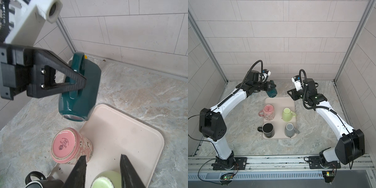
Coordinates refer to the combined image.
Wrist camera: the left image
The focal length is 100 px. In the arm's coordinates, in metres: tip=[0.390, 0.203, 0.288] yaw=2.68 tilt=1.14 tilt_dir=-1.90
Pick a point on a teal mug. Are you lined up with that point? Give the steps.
Teal mug: pixel (91, 91)
Going straight down, the gripper lands at: (128, 178)
Offset right in the picture ~ -0.033 m
Offset up in the picture ~ 0.124 m
Picture right, in the arm's axes = (cos(yaw), sin(yaw)) = (cos(2.68), sin(2.68)) = (-0.895, 0.445)
Picture up, in the arm's axes = (-sin(yaw), cos(yaw)) = (-0.445, -0.895)
Move = offset right * picture right + offset up * picture up = -0.033 * (-0.895, 0.445) + 0.124 * (-0.445, -0.895) = (-0.026, -0.126) m
New position = tip + move = (0.390, 0.203) + (-0.026, -0.126) = (0.364, 0.077) m
Length of the move = sqrt((-0.026)**2 + (-0.126)**2) = 0.129 m
Lined up (within 0.02 m)? 0.129 >= 0.02, so no
